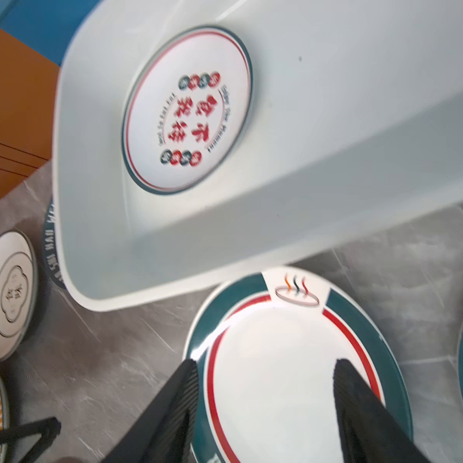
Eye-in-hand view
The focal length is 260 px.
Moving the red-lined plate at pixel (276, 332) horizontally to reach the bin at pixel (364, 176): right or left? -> right
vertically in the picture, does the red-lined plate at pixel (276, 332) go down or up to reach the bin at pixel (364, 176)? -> up
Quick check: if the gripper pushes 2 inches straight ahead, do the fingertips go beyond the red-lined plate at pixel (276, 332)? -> no
